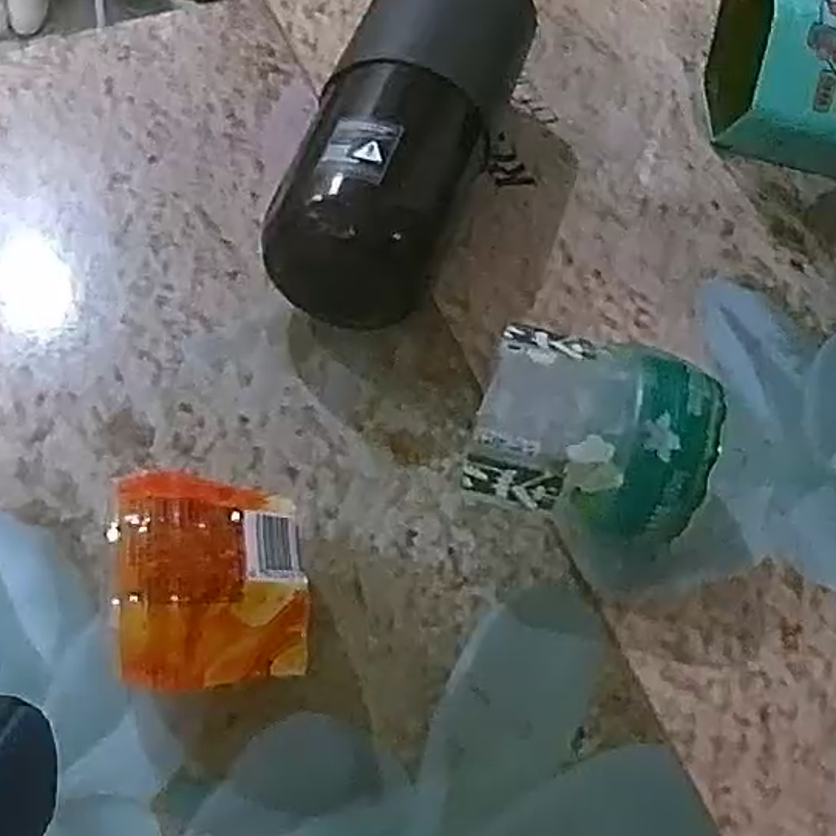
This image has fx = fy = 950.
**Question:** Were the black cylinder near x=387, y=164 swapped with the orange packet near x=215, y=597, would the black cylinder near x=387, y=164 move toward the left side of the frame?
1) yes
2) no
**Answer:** 1

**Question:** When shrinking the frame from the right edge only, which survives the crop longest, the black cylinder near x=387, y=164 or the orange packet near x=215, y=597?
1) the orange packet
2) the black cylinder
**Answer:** 1

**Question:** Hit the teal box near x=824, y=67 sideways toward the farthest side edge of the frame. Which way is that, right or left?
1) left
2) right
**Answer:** 1

